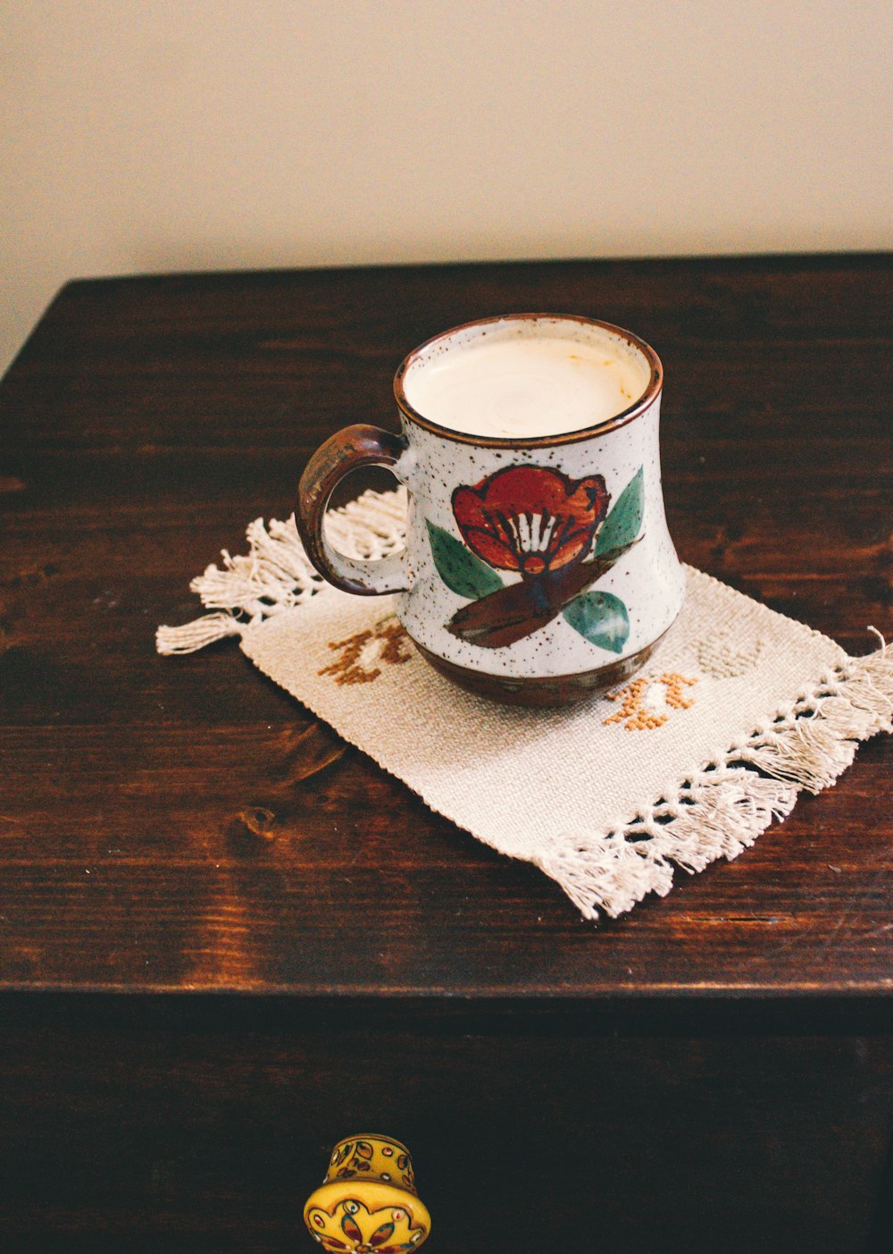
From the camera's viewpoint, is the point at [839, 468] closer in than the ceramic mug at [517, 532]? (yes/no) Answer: No.
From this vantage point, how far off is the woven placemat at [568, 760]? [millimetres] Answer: In camera coordinates, the woven placemat at [568, 760] has a depth of 535 millimetres.
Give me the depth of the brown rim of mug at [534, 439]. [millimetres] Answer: From the lens, the brown rim of mug at [534, 439] is about 483 millimetres away.
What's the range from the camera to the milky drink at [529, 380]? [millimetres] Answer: The depth of the milky drink at [529, 380] is 538 millimetres.
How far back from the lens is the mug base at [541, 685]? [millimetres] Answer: From where the picture was taken, the mug base at [541, 685] is about 525 millimetres away.
